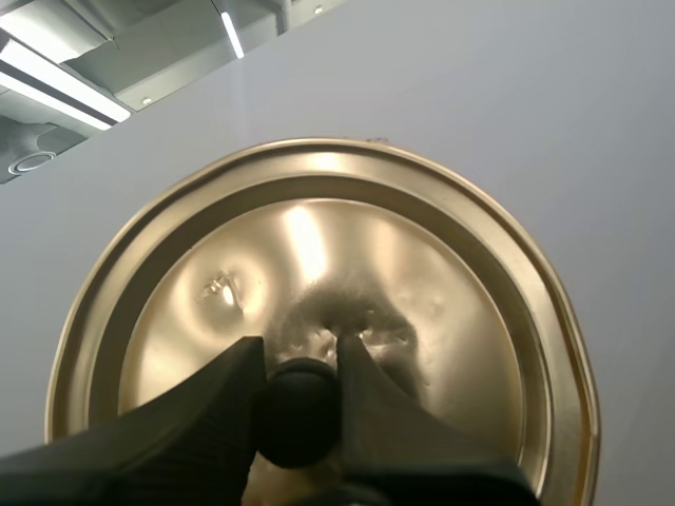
camera depth of the point at <155, 109>: 36.1 cm
the point at <601, 199> z distance from camera: 39.8 cm
the point at <71, 85> distance from lens: 243.1 cm
estimated depth of the point at <585, 55>: 38.3 cm
the point at <14, 354> camera distance: 37.0 cm
